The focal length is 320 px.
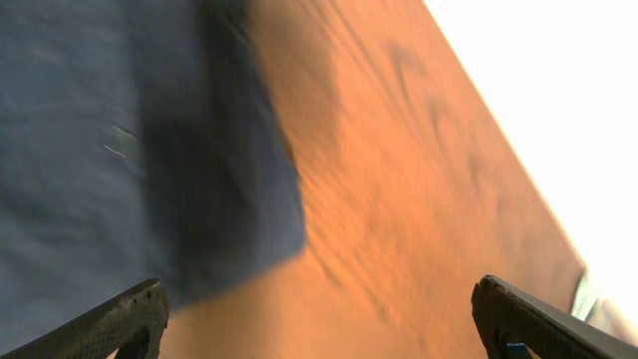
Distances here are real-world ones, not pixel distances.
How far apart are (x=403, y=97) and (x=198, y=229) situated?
27.0 centimetres

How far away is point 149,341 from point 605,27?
0.463 m

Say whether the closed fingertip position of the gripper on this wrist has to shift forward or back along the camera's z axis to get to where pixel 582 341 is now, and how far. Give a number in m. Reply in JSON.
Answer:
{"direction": "back", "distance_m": 0.035}

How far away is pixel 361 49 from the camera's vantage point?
351 millimetres

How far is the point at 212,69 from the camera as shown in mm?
266

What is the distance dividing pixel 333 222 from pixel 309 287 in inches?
2.65

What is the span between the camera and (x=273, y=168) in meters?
0.295

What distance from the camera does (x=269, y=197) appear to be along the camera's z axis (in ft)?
0.957

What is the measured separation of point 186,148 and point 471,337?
45.1 cm

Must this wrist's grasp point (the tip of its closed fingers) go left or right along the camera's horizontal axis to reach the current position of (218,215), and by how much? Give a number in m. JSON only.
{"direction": "left", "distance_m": 0.084}

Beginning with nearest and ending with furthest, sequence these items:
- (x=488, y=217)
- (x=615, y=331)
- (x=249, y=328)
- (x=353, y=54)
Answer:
(x=249, y=328), (x=353, y=54), (x=488, y=217), (x=615, y=331)

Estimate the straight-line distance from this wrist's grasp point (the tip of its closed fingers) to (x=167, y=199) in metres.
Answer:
0.192

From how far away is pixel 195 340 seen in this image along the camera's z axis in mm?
257

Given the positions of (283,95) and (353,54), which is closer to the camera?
(283,95)

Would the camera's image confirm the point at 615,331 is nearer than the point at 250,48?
No

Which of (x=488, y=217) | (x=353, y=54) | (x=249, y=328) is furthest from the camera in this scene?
(x=488, y=217)

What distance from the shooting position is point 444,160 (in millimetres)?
423

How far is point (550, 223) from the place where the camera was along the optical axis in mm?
589

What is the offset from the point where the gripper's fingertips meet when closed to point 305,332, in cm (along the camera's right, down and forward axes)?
(-1.5, 11.3, 21.6)

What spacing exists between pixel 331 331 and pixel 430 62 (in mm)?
340

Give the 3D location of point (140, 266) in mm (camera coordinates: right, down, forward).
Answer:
(-134, 63, 236)

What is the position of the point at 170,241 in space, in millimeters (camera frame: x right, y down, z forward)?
(-116, 47, 248)

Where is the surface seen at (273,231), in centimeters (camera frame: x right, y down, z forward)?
(-4.4, 4.7, 29.4)

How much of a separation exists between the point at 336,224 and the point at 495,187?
29.8cm

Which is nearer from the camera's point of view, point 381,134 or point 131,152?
point 131,152

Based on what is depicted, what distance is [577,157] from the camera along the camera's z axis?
1.578 ft

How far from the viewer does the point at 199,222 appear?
0.259 m
